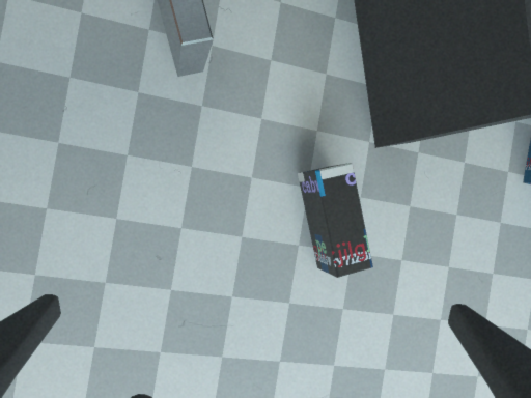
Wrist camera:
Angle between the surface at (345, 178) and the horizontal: 0°
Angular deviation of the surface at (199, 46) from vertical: 1°
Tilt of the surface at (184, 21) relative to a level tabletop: 0°
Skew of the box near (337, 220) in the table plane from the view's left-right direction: 78°
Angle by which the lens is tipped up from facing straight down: 14°
